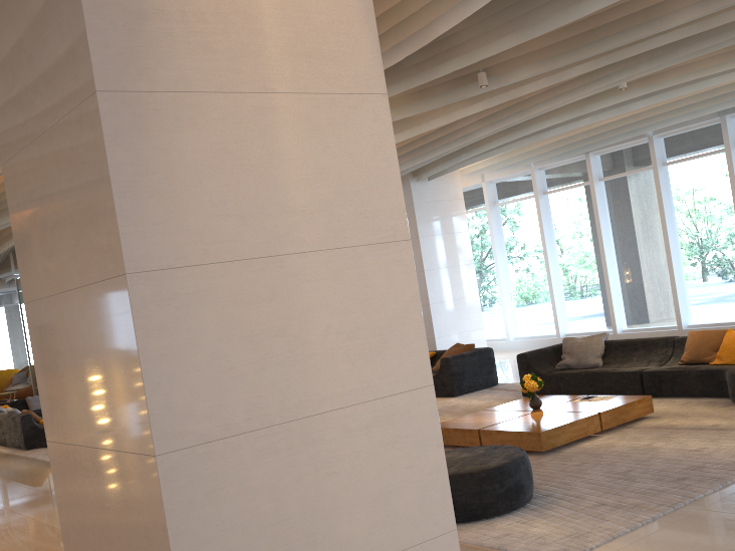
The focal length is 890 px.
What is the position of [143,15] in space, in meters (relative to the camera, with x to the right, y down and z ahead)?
(-0.79, -0.91, 3.19)

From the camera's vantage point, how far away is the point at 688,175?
47.8 ft

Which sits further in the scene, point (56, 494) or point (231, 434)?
point (56, 494)

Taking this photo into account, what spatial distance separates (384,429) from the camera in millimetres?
3598

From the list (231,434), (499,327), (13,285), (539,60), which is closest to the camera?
(231,434)

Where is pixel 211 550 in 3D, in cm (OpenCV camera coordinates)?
(-54, 96, 312)

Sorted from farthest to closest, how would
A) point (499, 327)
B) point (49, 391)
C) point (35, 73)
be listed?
point (499, 327) > point (49, 391) > point (35, 73)

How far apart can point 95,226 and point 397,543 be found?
170 centimetres

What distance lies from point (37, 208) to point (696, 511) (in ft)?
13.8

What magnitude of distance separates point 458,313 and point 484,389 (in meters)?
4.03

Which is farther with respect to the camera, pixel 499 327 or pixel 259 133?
pixel 499 327

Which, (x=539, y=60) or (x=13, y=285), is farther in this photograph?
(x=13, y=285)

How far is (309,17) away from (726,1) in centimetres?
479

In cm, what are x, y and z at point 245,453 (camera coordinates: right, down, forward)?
(-44, 64, 324)

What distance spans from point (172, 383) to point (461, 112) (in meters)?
7.82

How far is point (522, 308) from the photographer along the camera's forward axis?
18009 mm

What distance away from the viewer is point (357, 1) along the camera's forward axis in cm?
375

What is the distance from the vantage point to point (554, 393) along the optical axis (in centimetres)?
1080

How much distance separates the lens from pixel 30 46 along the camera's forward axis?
3545 mm

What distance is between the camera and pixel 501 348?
18.3m

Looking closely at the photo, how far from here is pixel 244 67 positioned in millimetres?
3403

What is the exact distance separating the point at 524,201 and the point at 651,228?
3.03 m

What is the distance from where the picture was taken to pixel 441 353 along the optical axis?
13.6 metres
